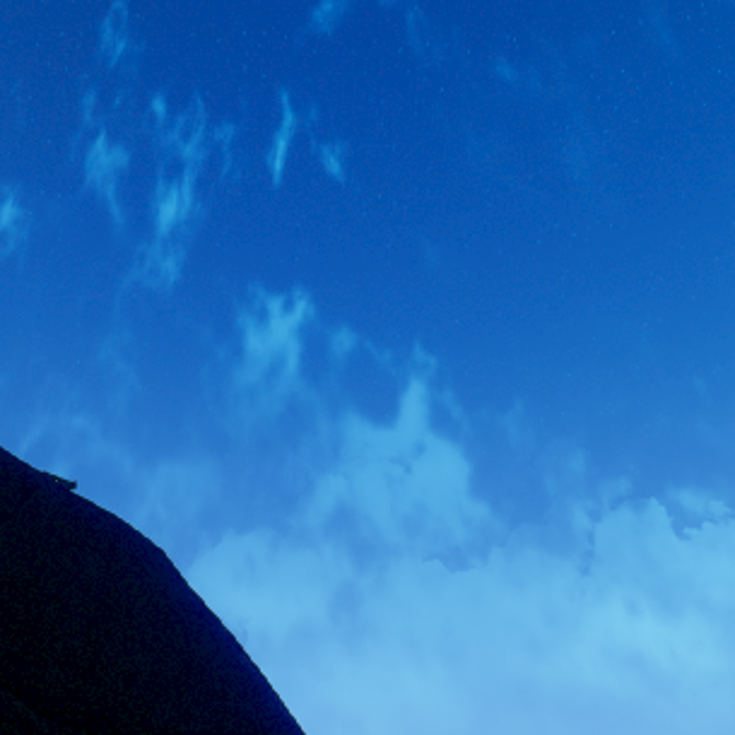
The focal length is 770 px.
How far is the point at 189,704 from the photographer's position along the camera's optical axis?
17.0m

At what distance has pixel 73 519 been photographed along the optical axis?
19.4m

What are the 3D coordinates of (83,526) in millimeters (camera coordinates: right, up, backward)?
(-7342, -4083, -19368)

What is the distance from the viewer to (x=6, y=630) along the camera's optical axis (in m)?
15.4

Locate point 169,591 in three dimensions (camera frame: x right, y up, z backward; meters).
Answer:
(-5.04, -5.59, -19.49)

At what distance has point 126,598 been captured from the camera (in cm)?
1820

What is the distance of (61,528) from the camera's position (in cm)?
1876

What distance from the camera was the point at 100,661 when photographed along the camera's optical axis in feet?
53.8

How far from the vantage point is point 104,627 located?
17.2 m

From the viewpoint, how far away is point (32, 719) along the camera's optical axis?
11.4 metres

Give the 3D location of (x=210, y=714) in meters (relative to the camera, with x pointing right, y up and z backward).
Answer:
(-3.50, -7.45, -17.22)

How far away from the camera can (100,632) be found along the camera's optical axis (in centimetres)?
1701
